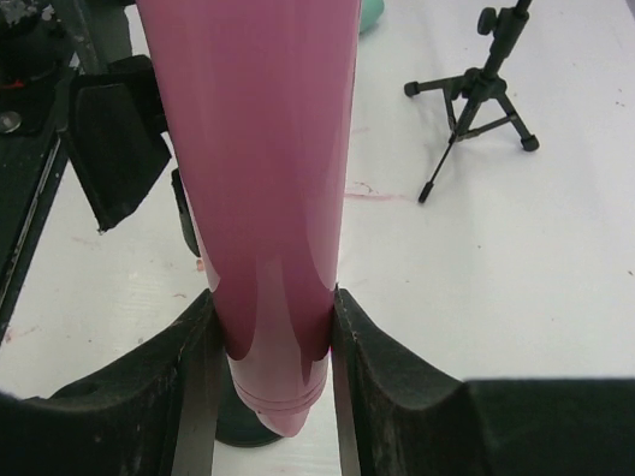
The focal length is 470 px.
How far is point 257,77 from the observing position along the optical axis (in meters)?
0.067

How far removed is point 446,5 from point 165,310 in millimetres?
558

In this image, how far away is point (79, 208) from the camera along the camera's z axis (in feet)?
1.503

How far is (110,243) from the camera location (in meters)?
0.443

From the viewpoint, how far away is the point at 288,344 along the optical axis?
12.0 cm

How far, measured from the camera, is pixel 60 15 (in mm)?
140

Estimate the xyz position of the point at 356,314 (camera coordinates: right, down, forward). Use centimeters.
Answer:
(1.0, 1.9, 12.0)

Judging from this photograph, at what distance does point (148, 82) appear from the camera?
0.129m

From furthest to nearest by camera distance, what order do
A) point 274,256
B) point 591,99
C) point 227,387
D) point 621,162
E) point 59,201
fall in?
point 591,99
point 621,162
point 59,201
point 227,387
point 274,256

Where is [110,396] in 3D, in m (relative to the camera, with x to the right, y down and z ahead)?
(-0.031, 0.024, 0.069)

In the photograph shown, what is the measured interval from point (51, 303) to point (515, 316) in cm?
42.3

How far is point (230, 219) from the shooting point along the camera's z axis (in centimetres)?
8.8

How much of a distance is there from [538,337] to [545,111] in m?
0.291

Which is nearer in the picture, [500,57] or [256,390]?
[256,390]

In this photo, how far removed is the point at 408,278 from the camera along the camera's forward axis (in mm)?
453

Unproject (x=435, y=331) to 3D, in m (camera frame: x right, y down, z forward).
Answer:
(0.106, 0.084, 0.430)

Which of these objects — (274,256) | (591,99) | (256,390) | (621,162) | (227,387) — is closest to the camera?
(274,256)

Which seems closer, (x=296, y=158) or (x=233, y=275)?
(x=296, y=158)

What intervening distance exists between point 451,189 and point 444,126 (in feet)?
0.288

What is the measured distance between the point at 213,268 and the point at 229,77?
0.161 ft

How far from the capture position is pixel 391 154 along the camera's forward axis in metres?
0.524

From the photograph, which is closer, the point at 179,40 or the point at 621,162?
the point at 179,40

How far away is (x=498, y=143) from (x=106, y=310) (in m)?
0.450
